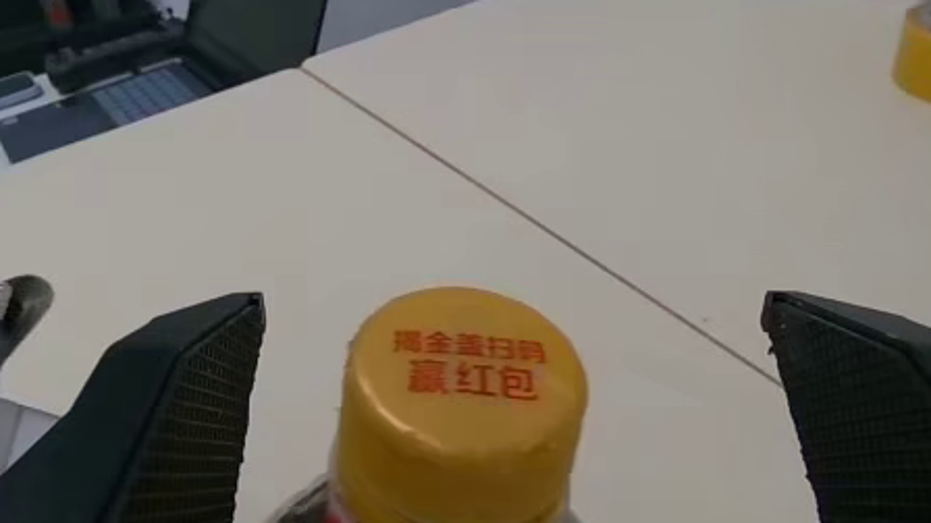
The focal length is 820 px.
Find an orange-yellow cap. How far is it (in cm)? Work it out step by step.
Pixel: (466, 391)
Edges: (344, 408), (574, 454)
Size in pixels = √((574 − 344)² + (454 − 408)²) = 235 px
Physical size ≈ 2.7 cm
Depth = focal length × physical size / size in pixels = 820 × 2.7 / 235 = 9.4 cm
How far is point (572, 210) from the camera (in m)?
0.423
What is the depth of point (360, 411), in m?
0.092
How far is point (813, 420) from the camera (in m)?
0.092
